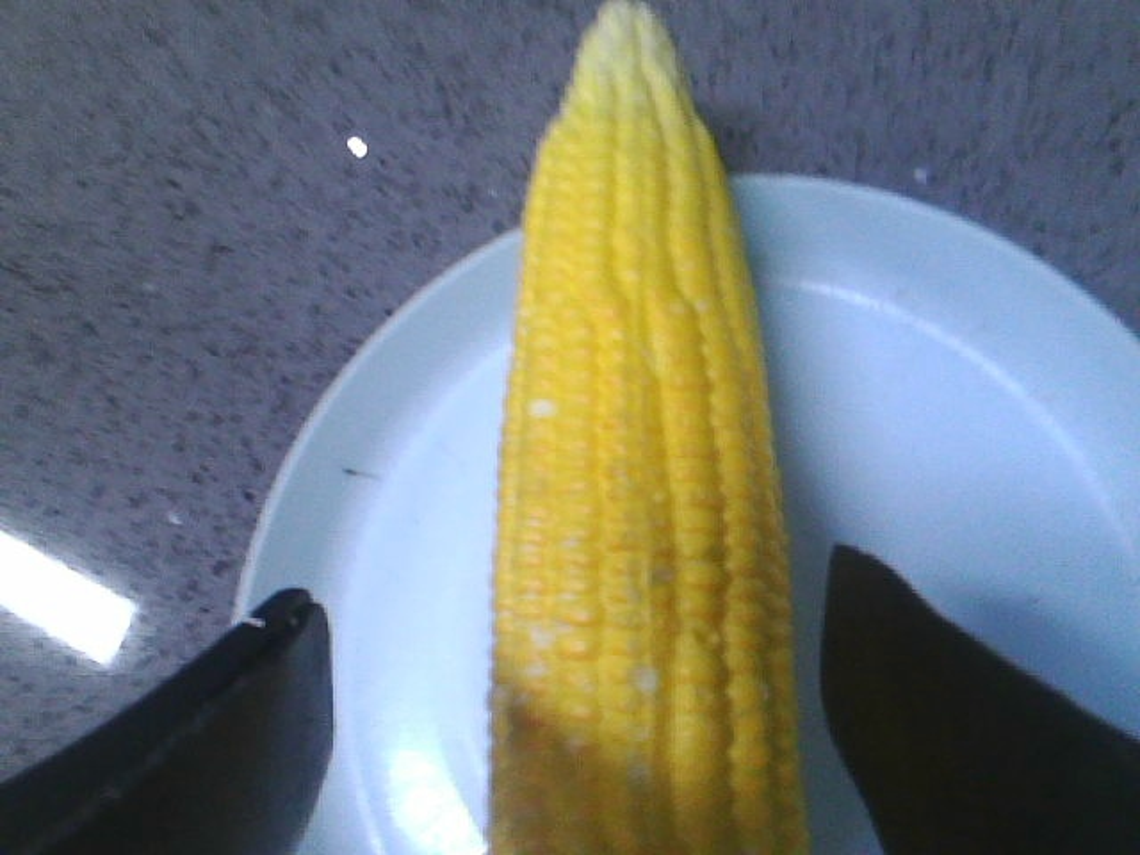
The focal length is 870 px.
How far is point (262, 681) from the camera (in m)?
0.094
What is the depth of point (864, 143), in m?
0.204
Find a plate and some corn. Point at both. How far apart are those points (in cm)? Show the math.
Plate: pixel (955, 392), depth ≈ 17.2 cm
Corn: pixel (643, 699), depth ≈ 12.4 cm
Difference across the image ≈ 7.8 cm
Depth difference = 17.2 - 12.4 = 4.8 cm
Straight-line distance = sqrt(difference across the image^2 + depth difference^2) = sqrt(7.8^2 + 4.8^2) = 9.2 cm
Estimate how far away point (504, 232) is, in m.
0.226
